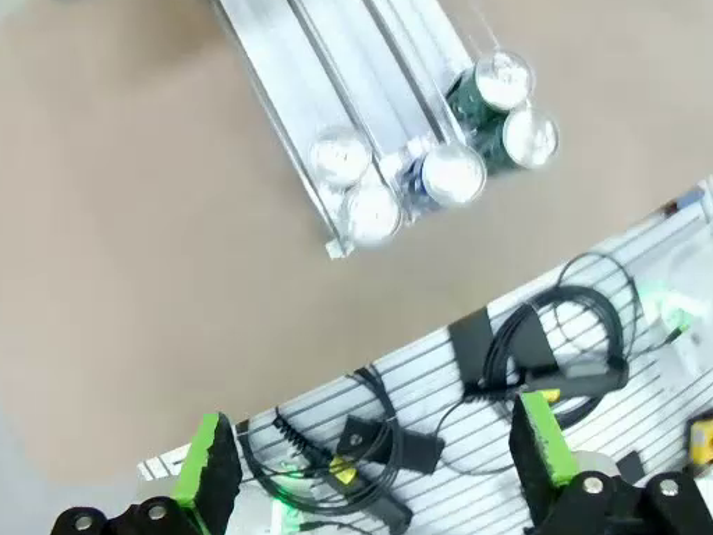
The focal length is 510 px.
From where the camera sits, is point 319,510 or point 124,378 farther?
point 319,510

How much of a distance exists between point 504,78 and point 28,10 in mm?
565

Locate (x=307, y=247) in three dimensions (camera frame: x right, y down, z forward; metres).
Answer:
(-0.052, -0.021, 0.530)

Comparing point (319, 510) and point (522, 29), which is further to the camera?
point (319, 510)

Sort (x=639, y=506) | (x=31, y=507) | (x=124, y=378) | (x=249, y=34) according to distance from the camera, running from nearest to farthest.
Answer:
(x=639, y=506), (x=249, y=34), (x=124, y=378), (x=31, y=507)

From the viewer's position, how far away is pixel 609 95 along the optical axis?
526 millimetres

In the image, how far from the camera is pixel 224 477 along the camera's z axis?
0.121 m

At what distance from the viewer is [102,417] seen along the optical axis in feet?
1.778

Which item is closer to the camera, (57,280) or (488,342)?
(57,280)

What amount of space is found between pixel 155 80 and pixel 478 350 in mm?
544

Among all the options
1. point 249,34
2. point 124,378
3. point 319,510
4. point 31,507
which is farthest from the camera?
point 31,507

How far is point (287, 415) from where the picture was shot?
2.298 ft

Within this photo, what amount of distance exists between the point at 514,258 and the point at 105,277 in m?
0.461

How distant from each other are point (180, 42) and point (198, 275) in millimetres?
260

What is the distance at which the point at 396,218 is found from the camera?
40.6cm

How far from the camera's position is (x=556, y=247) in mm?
544

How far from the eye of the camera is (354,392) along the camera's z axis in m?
0.701

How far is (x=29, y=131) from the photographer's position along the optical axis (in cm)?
49.7

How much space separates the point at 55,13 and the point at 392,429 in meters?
0.714

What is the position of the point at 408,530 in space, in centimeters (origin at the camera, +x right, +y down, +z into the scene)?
(8.6, 41.9, 72.9)

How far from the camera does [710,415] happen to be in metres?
0.725

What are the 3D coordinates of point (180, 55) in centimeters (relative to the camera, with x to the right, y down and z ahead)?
(-19.2, -23.4, 49.8)

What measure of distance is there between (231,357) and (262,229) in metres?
0.146
